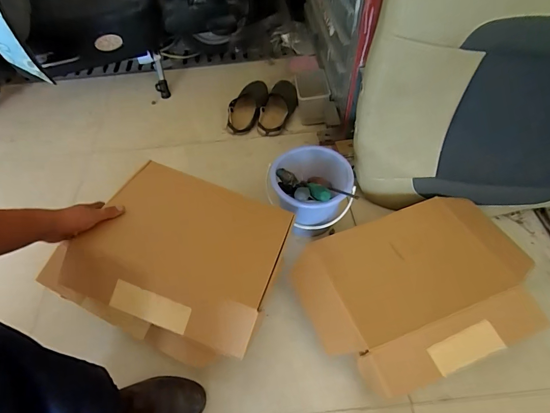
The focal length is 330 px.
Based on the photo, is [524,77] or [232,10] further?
[232,10]

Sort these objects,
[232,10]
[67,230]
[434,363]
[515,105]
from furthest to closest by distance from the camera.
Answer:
1. [232,10]
2. [515,105]
3. [434,363]
4. [67,230]

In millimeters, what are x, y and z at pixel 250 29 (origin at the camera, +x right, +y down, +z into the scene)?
(-103, -723, 1362)

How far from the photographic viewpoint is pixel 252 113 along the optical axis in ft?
3.815

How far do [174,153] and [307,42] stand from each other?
841 millimetres

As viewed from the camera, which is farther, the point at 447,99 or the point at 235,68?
the point at 235,68

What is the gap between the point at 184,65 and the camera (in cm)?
144.7

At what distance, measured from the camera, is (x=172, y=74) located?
141.8 cm

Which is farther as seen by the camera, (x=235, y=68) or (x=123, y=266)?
(x=235, y=68)

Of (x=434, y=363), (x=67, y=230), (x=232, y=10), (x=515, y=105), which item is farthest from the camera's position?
(x=232, y=10)

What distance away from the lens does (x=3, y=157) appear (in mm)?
1174

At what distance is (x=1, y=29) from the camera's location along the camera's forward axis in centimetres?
81.5

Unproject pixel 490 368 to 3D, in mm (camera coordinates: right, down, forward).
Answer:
(434, 329, 678)

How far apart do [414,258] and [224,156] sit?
0.644 m

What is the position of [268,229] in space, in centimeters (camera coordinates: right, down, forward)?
(-1.5, 4.9, 69.2)

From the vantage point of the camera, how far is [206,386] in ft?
2.229

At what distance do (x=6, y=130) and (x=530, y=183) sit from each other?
1.651 meters

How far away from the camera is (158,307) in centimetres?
54.2

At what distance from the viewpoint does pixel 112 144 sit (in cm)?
113.3

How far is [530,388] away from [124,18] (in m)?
1.498

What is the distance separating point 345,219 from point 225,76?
2.770ft

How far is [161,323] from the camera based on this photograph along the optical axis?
54.4 cm

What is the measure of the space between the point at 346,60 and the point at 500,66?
1.322 ft
